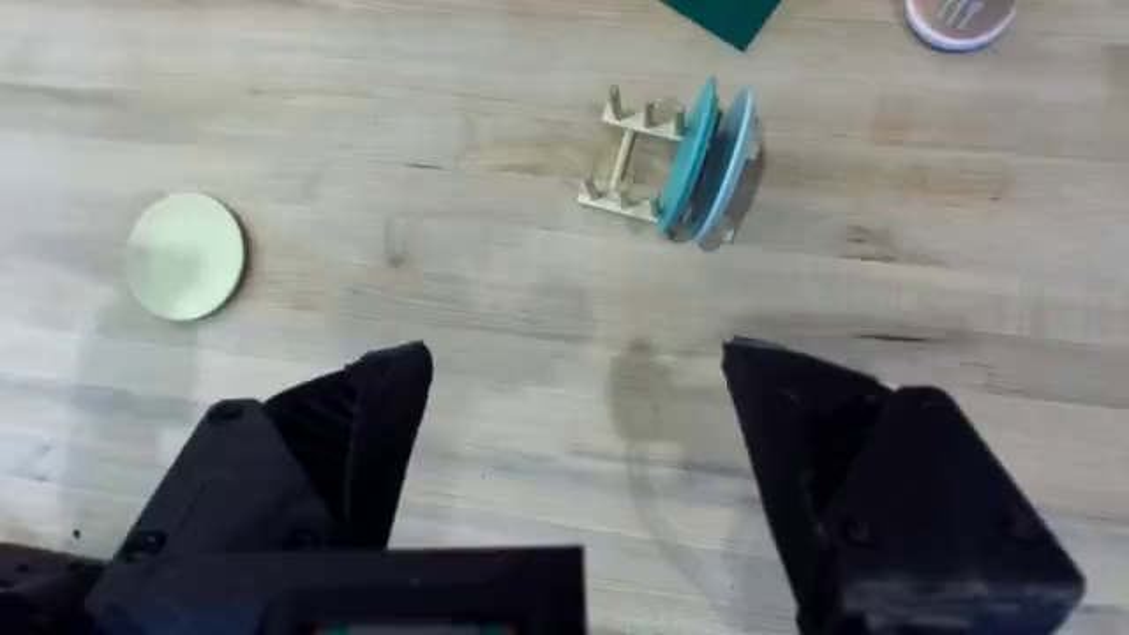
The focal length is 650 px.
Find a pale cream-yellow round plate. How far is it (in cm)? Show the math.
Pixel: (186, 254)
Edges: (185, 194), (185, 320)
Span in the image = 320 - 194 = 126 px
True span ≈ 11.4 cm
Depth = focal length * true span / span in the image = 650 * 11.4 / 126 = 58.8 cm
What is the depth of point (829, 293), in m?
0.50
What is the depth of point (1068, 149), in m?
0.48
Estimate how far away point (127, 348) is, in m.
0.59
